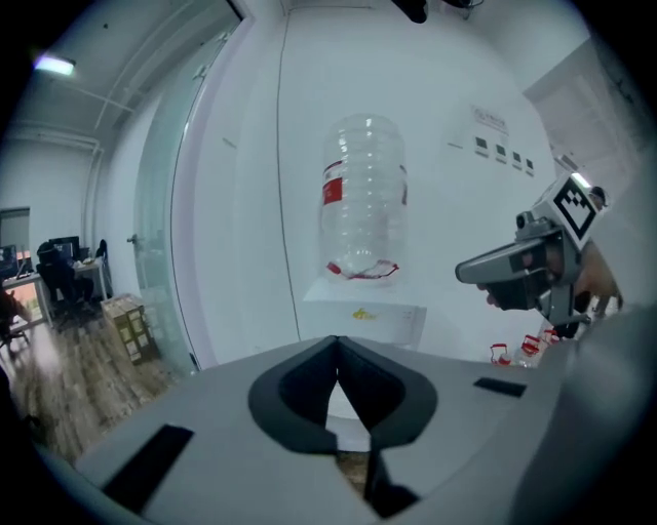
Looking through the camera, point (411, 207) is about 55 cm away.
Looking through the camera, point (410, 130) is about 49 cm away.
Looking through the camera, point (244, 151) is about 58 cm away.
Looking through the camera, point (429, 160) is about 51 cm away.
Looking through the camera, point (232, 273) is about 66 cm away.
Looking through the camera, point (461, 357) is about 64 cm away.
